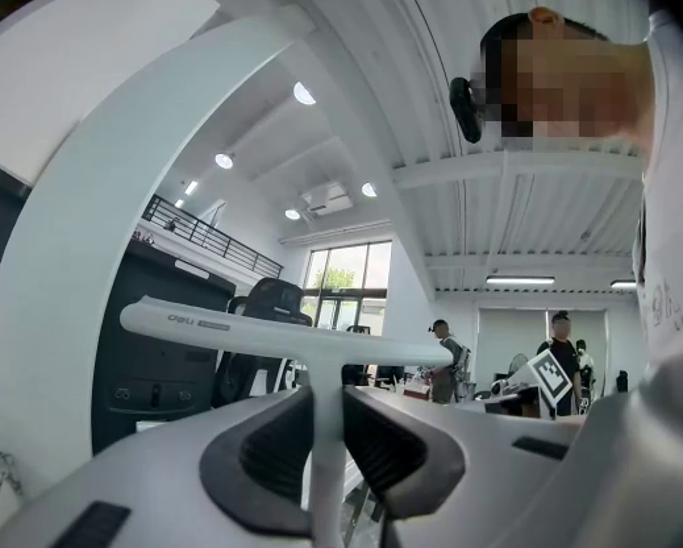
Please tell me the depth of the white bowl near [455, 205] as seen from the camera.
No white bowl visible
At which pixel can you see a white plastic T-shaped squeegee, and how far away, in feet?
[295, 340], 0.4 feet
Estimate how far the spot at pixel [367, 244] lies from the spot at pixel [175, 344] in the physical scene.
About 19.1 feet
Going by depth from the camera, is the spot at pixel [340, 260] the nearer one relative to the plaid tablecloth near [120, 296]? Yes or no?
Not in the image
